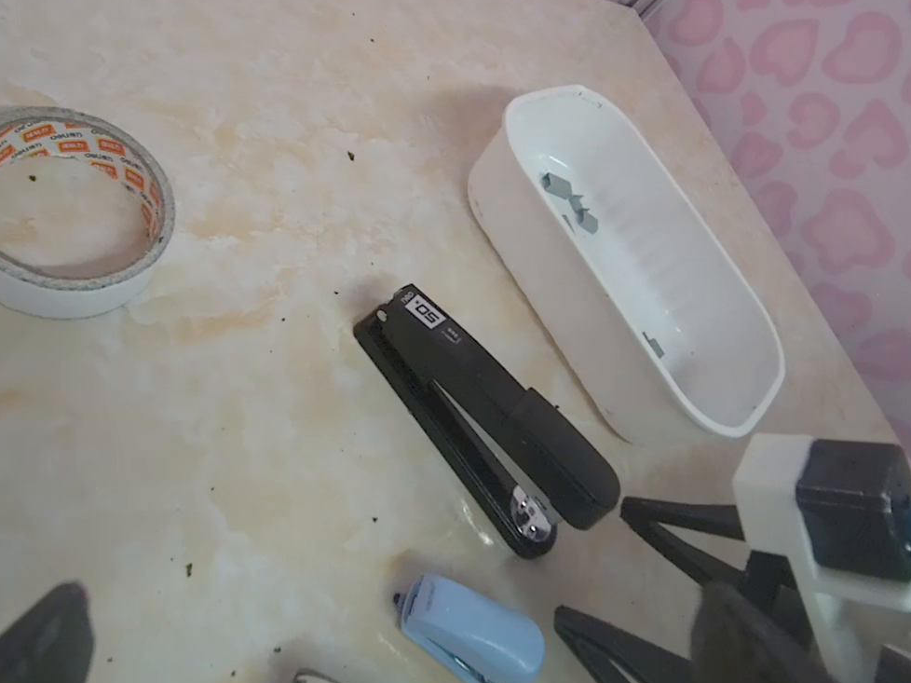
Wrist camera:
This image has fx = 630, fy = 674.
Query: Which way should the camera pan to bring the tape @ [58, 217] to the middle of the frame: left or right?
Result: Left
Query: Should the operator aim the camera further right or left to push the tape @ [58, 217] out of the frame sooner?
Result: Right
